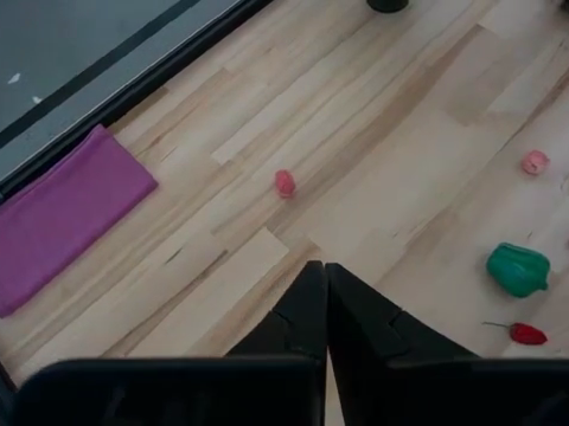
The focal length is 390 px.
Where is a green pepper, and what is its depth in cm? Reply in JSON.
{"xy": [516, 264], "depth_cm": 37.9}
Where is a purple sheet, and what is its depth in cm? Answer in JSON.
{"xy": [10, 252], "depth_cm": 43.5}
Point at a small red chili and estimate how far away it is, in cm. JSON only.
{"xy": [526, 335], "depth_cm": 38.1}
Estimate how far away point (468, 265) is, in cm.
42.0
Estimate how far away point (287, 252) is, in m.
0.434
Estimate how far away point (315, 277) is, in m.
0.094
